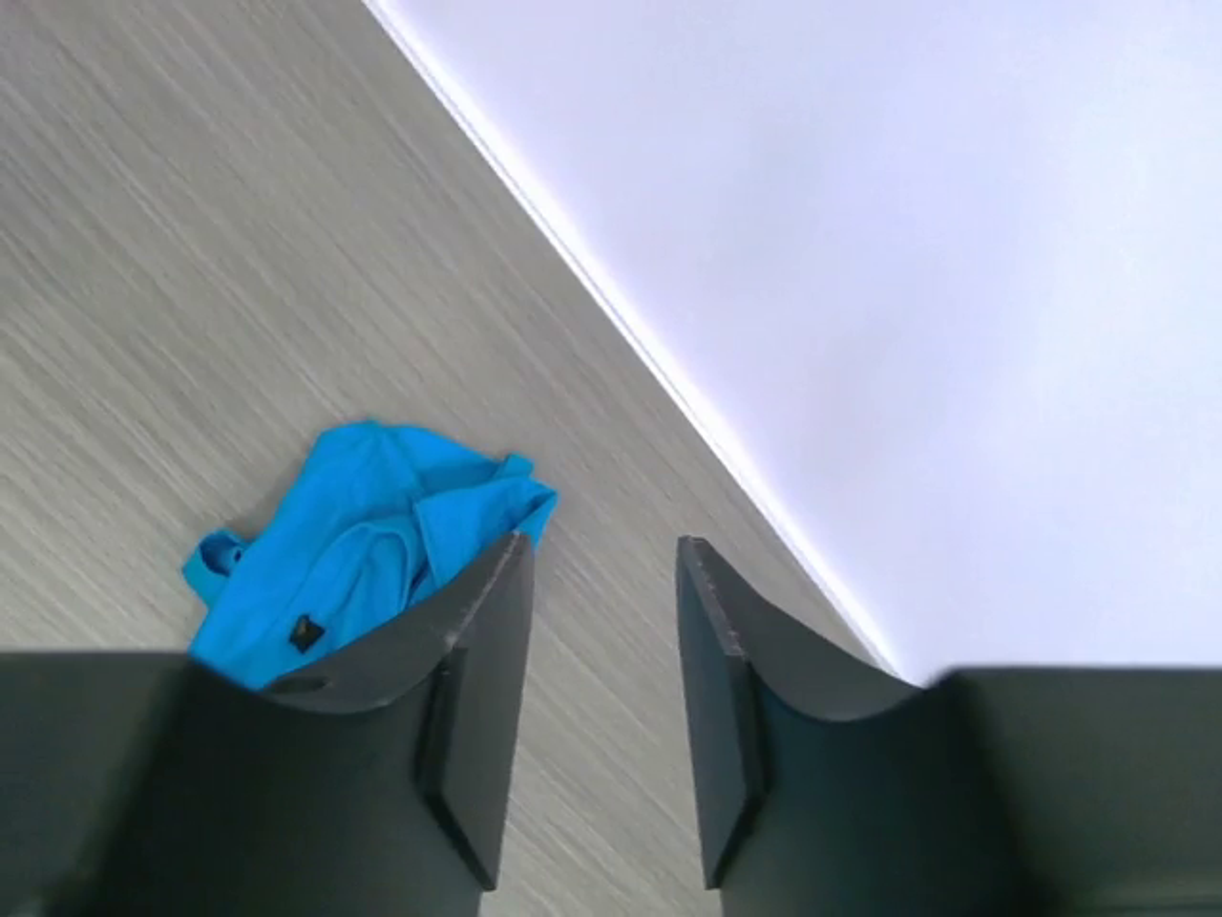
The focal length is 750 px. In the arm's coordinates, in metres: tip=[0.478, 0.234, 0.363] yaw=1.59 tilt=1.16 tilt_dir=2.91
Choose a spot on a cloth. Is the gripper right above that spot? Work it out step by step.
Cloth: pixel (392, 507)
Where the gripper would land: (331, 591)
Offset right in the image ≈ 0.035 m
Offset up in the image ≈ 0.052 m
Image right, in the arm's axes = (cos(yaw), sin(yaw)) = (cos(1.59), sin(1.59)) = (-0.019, 1.000)
Image up, in the arm's axes = (-sin(yaw), cos(yaw)) = (-1.000, -0.019)
Move = offset right * image right + offset up * image up = 0.035 * (-0.019, 1.000) + 0.052 * (-1.000, -0.019) = (-0.053, 0.034) m
Target = tip + move = (0.478, 0.234) + (-0.053, 0.034) = (0.425, 0.268) m
Length of the move = sqrt((-0.053)^2 + 0.034^2) = 0.063 m
Lined up (within 0.02 m)? 0.063 >= 0.02, so no
